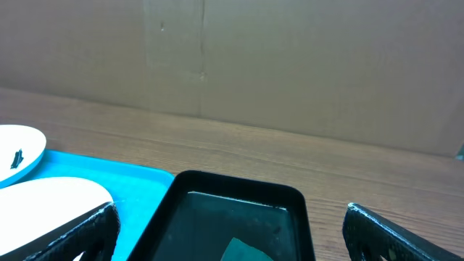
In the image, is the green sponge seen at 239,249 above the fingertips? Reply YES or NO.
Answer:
NO
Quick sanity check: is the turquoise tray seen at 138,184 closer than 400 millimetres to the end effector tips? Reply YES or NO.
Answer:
YES
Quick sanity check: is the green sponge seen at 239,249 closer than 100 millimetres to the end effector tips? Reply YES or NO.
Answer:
NO
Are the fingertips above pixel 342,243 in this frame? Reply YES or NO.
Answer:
YES
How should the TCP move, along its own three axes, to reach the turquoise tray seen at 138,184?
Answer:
left 150 millimetres, down 168 millimetres and forward 236 millimetres
